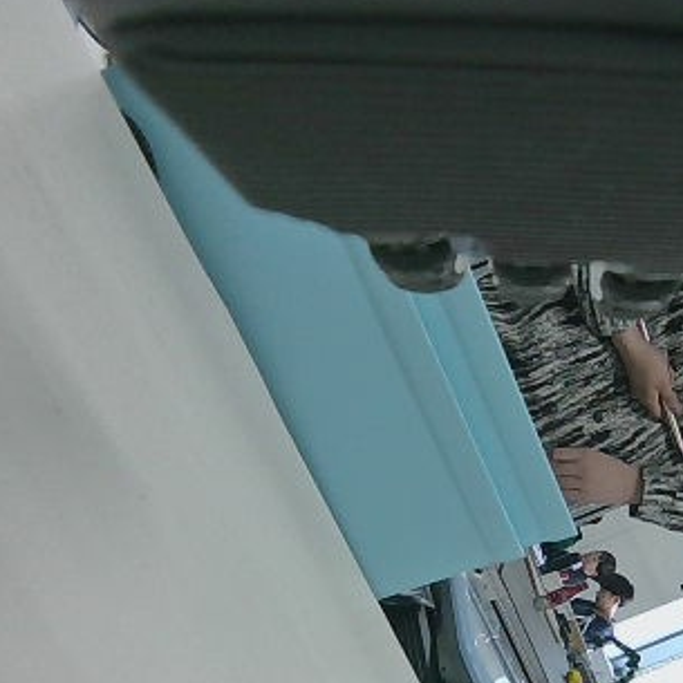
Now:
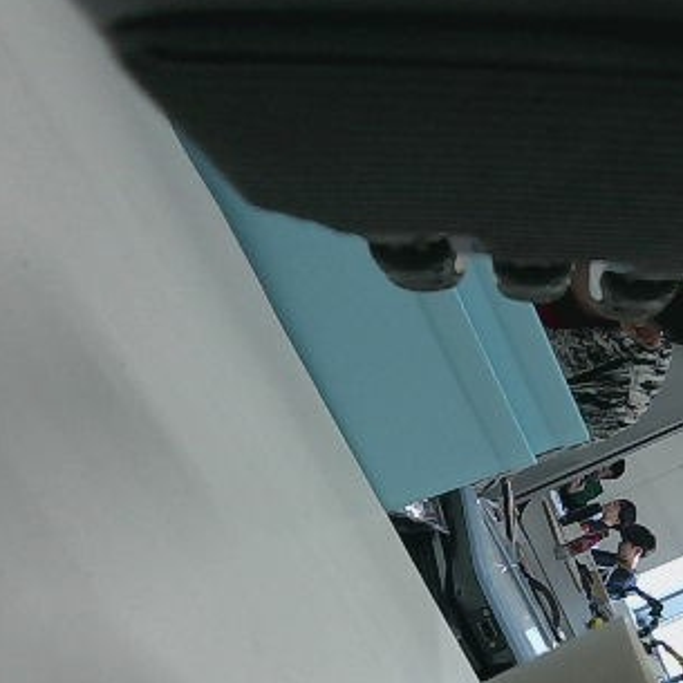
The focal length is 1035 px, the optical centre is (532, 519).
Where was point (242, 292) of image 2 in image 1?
[249, 395]
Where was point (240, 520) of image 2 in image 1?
[246, 636]
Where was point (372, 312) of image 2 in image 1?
[372, 411]
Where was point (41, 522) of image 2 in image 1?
[73, 674]
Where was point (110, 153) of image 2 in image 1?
[133, 276]
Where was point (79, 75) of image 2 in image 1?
[106, 201]
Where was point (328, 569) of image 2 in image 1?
[324, 672]
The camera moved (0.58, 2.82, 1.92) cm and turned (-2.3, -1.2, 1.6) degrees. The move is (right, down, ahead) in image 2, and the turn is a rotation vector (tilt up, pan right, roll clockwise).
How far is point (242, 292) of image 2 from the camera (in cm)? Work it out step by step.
Match in image 1: (249, 395)
Lens distortion: small
Corrected for the turn = (249, 395) rotated by (2.3, 1.2, -1.6) degrees = (267, 361)
Parallax in y = 361 − 292 = 69 px
Pixels from centre = 361 − 519 = -158 px
Depth = (focal length × move down − pixels from centre × move ahead) ÷ parallax = (1035 × 2.82 − (-158) × 1.92) ÷ 69 = (2918.7 − (-303.36)) ÷ 69 = 3222.06 ÷ 69 = 46.7 cm
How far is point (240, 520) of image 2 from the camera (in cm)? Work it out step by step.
Match in image 1: (246, 636)
Lens distortion: small
Corrected for the turn = (246, 636) rotated by (2.3, 1.2, -1.6) degrees = (273, 601)
Parallax in y = 601 − 520 = 81 px
Pixels from centre = 601 − 519 = 82 px
Depth = (focal length × move down − pixels from centre × move ahead) ÷ parallax = (1035 × 2.82 − 82 × 1.92) ÷ 81 = (2918.7 − 157.44) ÷ 81 = 2761.26 ÷ 81 = 34.1 cm
